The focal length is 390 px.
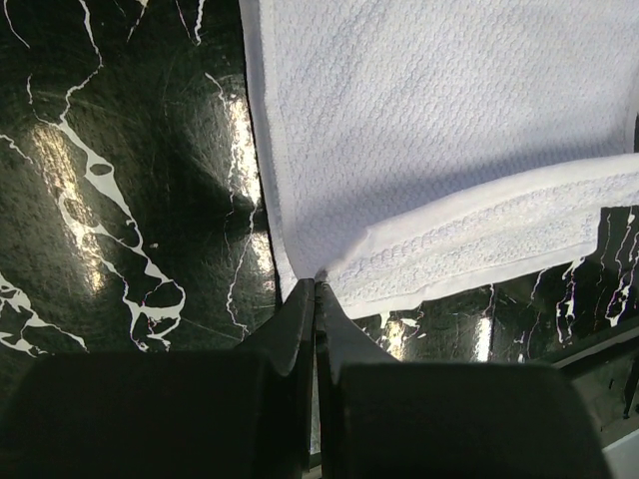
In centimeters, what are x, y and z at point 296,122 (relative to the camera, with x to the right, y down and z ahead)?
(-1.1, -5.2, 16.7)

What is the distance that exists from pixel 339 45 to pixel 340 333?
126 millimetres

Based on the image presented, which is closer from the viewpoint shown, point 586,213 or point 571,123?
point 571,123

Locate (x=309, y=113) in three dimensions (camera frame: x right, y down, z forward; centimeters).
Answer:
(-0.5, -5.6, 16.8)

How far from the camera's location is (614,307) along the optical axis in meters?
0.325

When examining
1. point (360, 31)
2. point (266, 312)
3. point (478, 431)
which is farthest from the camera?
point (266, 312)

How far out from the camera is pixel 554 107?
0.702ft

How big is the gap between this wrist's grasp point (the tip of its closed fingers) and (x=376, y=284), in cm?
7.1

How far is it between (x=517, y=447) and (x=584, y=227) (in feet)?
0.958

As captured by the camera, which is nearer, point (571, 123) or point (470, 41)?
point (470, 41)

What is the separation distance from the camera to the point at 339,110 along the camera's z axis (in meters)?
0.172

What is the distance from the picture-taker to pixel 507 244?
246 mm

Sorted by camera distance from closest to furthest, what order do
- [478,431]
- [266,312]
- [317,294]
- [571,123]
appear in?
[478,431] → [317,294] → [266,312] → [571,123]

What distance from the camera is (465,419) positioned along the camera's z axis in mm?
31

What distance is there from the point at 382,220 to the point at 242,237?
0.227ft

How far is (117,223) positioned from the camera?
161 millimetres

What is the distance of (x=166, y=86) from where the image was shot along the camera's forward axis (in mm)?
151

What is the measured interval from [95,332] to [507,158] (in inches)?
8.86

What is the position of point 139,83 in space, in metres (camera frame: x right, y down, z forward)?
(-0.069, -0.061, 0.147)

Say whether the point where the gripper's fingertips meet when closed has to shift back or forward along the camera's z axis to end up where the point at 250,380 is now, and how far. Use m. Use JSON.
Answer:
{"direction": "back", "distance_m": 0.114}

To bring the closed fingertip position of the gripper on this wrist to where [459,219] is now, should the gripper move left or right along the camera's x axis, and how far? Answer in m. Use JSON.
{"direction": "right", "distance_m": 0.075}

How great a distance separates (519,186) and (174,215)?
17.6cm

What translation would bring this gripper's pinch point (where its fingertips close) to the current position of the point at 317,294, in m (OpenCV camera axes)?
(0.001, -0.002, -0.022)

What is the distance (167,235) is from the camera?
0.170 metres

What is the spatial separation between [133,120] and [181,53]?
0.032 meters

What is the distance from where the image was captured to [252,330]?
7.95 inches

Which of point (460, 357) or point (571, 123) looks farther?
point (460, 357)
